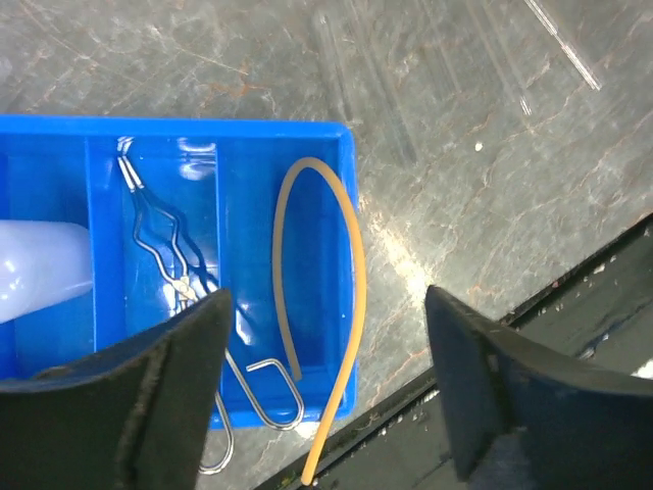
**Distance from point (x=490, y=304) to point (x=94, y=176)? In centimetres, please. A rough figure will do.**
34 cm

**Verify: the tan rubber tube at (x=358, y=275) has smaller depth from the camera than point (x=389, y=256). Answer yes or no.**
yes

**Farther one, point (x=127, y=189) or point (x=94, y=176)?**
point (x=127, y=189)

